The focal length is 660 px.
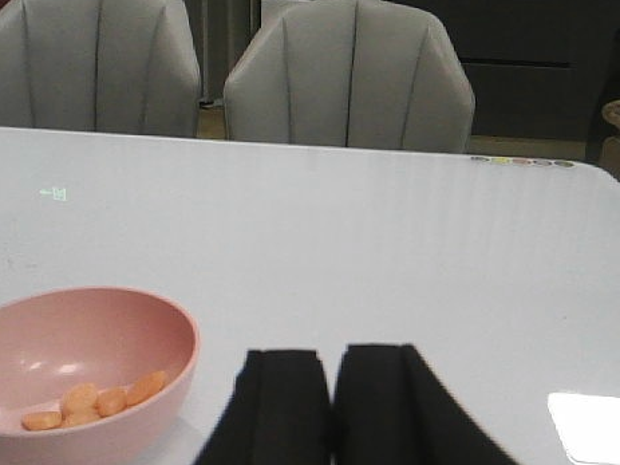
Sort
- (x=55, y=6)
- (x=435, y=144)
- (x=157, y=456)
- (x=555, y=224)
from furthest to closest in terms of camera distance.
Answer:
(x=55, y=6) > (x=435, y=144) > (x=555, y=224) > (x=157, y=456)

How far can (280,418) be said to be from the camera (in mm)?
90

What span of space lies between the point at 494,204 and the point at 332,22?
68.5 cm

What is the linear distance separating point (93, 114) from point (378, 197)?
83.8cm

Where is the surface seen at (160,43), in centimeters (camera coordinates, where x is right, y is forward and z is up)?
(-29.1, 127.7, 36.6)

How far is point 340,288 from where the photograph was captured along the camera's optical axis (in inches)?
21.59

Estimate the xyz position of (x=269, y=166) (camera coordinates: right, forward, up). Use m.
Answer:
(-0.051, 0.827, 0.083)

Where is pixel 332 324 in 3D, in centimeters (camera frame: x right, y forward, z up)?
(1.7, 49.6, -6.9)

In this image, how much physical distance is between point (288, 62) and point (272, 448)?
48.56 inches

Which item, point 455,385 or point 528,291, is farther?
point 528,291

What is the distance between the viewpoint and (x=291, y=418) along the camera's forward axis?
9.0 cm

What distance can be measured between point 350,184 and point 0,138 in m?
0.473

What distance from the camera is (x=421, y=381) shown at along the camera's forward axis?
0.099 metres

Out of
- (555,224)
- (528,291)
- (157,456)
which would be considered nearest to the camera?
(157,456)

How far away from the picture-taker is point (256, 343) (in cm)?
46.9

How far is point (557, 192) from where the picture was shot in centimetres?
78.6

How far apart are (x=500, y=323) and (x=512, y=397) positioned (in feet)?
0.294

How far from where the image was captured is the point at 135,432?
32.0cm

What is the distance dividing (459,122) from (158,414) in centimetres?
95.4

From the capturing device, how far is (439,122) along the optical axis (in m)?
1.200

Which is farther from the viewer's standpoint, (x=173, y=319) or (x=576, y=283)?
(x=576, y=283)

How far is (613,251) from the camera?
64.2 cm

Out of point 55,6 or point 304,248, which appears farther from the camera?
point 55,6
